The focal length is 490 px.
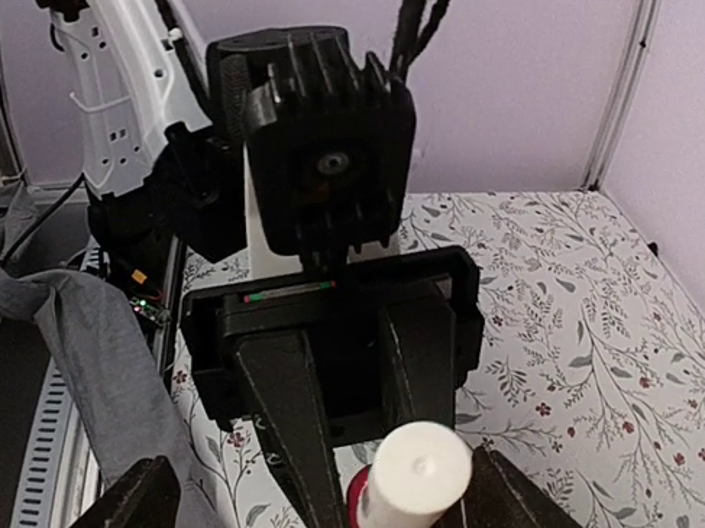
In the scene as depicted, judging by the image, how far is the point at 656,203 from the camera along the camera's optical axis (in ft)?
2.339

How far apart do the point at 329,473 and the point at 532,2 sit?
2.415 ft

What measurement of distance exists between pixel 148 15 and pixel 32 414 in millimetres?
395

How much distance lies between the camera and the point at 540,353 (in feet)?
1.766

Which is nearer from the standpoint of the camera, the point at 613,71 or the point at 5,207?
the point at 5,207

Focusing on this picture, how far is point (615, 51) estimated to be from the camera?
70.5 cm

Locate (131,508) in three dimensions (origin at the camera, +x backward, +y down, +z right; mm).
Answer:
(-71, 42, -36)

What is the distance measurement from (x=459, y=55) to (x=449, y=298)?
0.619 metres

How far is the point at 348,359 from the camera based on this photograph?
0.152 meters

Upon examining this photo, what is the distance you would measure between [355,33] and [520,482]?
0.665 meters

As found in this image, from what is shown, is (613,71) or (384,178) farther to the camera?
(613,71)

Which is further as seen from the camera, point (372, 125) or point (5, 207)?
point (5, 207)

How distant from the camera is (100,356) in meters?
0.416

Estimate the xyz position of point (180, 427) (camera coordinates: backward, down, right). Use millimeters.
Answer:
(-391, 143, -145)

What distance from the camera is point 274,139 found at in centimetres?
9.3

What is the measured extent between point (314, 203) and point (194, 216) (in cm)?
16.4

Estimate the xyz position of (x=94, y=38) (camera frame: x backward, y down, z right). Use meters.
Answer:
(-0.335, -0.184, -0.209)

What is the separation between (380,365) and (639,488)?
43.8 centimetres

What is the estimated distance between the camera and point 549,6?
0.642 metres

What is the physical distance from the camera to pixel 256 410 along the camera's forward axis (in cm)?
13.0

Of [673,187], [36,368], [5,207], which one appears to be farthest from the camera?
[673,187]

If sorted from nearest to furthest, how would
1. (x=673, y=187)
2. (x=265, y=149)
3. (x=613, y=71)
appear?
(x=265, y=149) → (x=673, y=187) → (x=613, y=71)

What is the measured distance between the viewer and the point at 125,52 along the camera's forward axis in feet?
0.873
